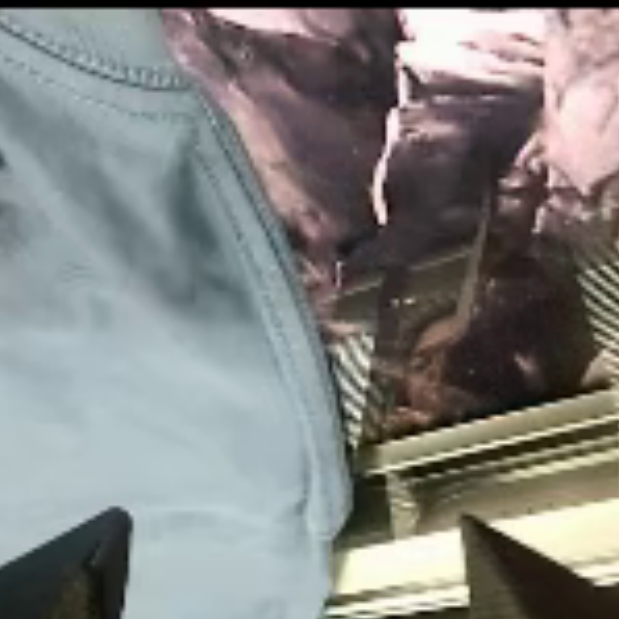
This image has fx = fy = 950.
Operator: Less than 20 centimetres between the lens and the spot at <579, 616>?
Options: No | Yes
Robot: Yes
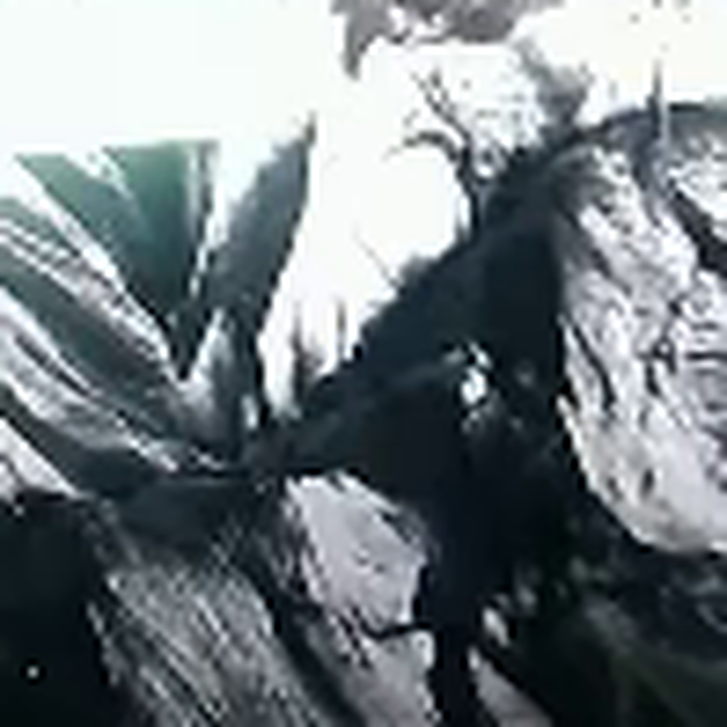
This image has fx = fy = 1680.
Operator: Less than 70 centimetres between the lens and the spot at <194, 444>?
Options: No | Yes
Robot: Yes
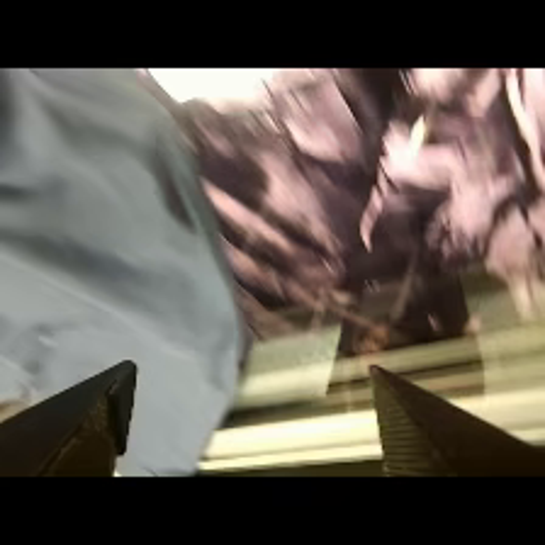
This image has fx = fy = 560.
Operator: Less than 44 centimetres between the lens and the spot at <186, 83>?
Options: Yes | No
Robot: Yes
